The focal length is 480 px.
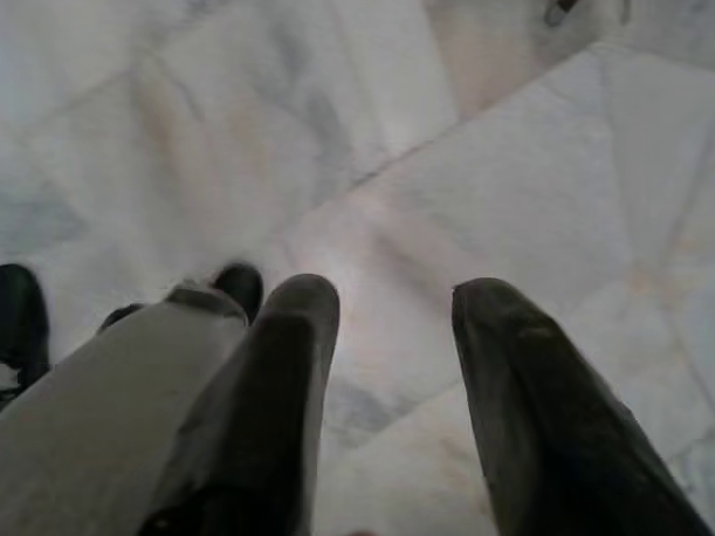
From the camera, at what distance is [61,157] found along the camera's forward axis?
1.976 ft

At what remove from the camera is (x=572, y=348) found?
7.1cm

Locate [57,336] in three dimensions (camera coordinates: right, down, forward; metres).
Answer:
(-0.401, 0.092, 0.625)

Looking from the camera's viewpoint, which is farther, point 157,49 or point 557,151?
point 557,151

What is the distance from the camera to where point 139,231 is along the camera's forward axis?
0.625 m

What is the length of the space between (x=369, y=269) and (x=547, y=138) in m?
0.318

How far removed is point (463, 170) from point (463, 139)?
42 mm

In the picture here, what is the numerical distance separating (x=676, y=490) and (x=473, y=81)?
66.9 cm

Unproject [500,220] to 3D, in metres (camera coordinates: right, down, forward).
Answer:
(0.206, -0.069, 0.684)

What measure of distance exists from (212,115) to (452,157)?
332mm

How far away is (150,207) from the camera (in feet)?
2.045

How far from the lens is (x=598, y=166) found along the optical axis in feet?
2.274

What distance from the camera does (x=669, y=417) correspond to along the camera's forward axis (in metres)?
0.782

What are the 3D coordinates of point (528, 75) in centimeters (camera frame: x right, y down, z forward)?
(24.1, -27.2, 66.2)

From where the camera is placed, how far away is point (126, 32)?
597mm

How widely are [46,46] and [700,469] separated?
1.181 meters

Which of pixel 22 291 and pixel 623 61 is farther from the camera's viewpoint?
pixel 623 61

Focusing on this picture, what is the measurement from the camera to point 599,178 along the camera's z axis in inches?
27.39

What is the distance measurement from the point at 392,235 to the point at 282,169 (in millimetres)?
178

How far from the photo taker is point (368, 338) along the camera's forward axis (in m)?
0.683
